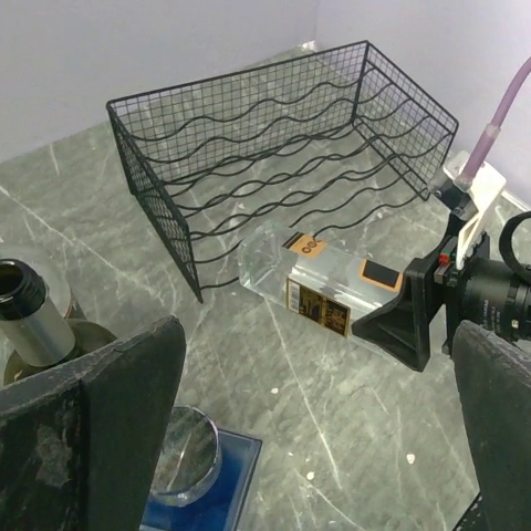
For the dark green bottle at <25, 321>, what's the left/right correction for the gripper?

0.151 metres to the left to line up with the dark green bottle at <25, 321>.

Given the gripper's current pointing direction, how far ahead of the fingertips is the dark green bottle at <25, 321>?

That'd be 0.047 metres.

